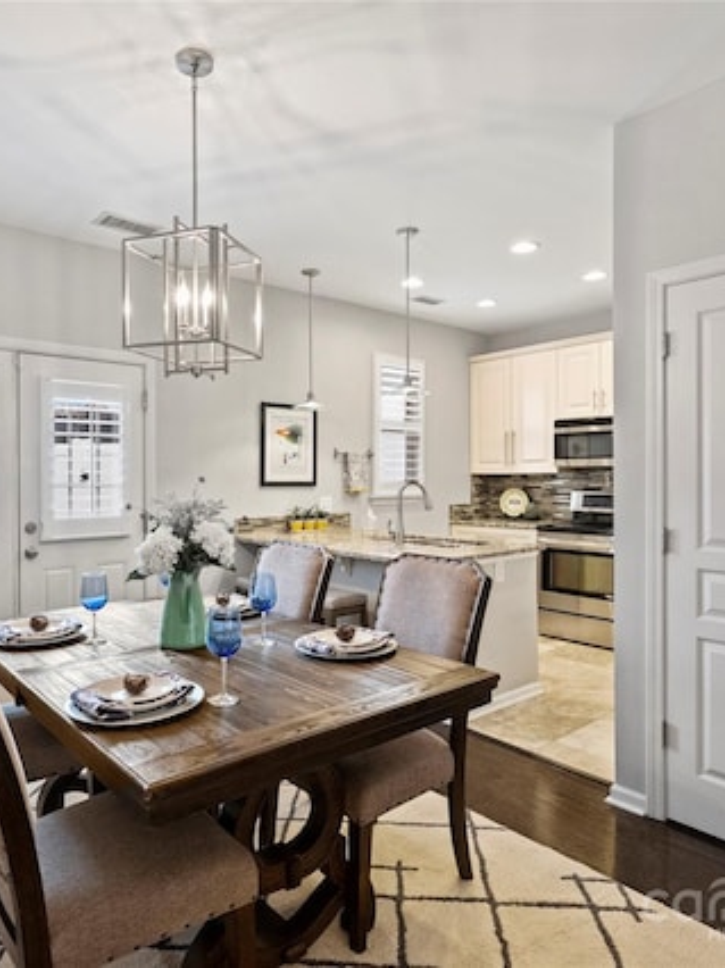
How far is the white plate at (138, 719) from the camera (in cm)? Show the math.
Opposite edges: (67, 716), (205, 697)
Physical size ≈ 33.1 cm
Size in pixels = √((205 − 67)² + (716 − 697)²) = 139 px
Focal length ≈ 680 px
Depth = focal length × physical size / size in pixels = 680 × 33.1 / 139 = 161.9 cm
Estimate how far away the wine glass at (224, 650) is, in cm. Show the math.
Opposite edges: (224, 603), (224, 707)
Physical size ≈ 28.2 cm
Size in pixels = 707 − 603 = 104 px
Depth = focal length × physical size / size in pixels = 680 × 28.2 / 104 = 184.4 cm
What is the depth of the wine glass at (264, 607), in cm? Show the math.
Opposite edges: (262, 571), (262, 647)
Physical size ≈ 24.8 cm
Size in pixels = 647 − 571 = 76 px
Depth = focal length × physical size / size in pixels = 680 × 24.8 / 76 = 221.9 cm
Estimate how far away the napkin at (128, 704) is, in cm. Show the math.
Opposite edges: (68, 703), (198, 686)
Physical size ≈ 31.2 cm
Size in pixels = √((198 − 68)² + (703 − 686)²) = 131 px
Depth = focal length × physical size / size in pixels = 680 × 31.2 / 131 = 162.0 cm
